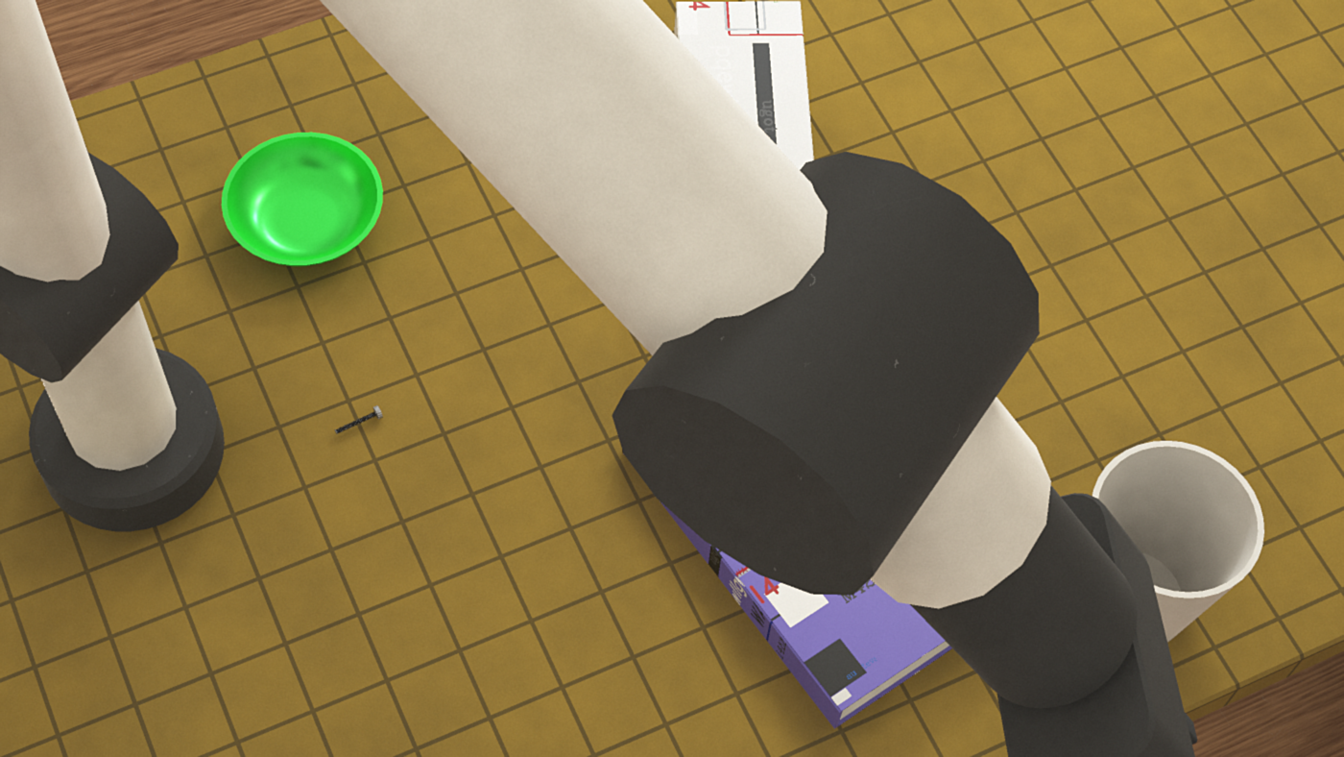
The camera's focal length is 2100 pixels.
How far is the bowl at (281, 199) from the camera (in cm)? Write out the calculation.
Actual span ≈ 8.9 cm
Edges: (222, 199), (382, 199)
Apparent span = 382 − 222 = 160 px
Distance = focal length × actual span ÷ apparent span = 2100 × 8.9 ÷ 160 = 116.8 cm
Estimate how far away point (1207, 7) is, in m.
1.289
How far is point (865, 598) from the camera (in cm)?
106.2
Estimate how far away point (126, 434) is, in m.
1.040
